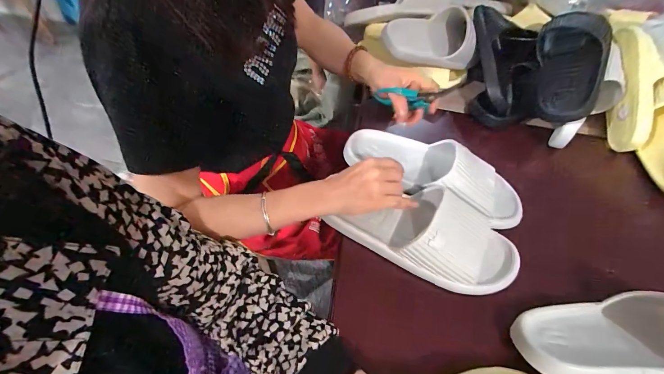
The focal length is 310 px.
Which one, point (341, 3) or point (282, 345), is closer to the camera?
point (282, 345)

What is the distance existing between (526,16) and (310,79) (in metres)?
0.956

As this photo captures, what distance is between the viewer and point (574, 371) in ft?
1.060

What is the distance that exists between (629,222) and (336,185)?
1.944ft

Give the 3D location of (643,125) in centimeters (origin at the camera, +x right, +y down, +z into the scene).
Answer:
(57.4, -11.3, 56.5)

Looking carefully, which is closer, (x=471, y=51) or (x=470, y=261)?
(x=470, y=261)

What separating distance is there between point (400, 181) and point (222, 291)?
258 millimetres

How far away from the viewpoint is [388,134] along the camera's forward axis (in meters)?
0.539

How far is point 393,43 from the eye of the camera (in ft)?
1.807

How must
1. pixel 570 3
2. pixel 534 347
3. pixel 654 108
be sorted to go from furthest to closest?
pixel 570 3 > pixel 654 108 > pixel 534 347

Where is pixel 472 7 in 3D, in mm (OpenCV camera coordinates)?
(354, -453, 774)

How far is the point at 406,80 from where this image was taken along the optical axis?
0.474m

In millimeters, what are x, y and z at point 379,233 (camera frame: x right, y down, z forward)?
(67, 65, 431)

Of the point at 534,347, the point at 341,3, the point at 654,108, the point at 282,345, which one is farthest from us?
the point at 341,3

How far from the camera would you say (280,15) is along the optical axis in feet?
1.571

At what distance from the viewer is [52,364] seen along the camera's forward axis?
149mm

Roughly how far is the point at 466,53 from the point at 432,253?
0.441 meters

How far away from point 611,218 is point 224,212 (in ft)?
2.315

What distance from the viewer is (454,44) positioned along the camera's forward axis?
2.166ft

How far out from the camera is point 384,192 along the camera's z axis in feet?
1.305

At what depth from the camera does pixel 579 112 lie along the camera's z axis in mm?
513

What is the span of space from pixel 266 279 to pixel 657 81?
0.765 metres

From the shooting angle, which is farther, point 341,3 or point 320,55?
point 341,3
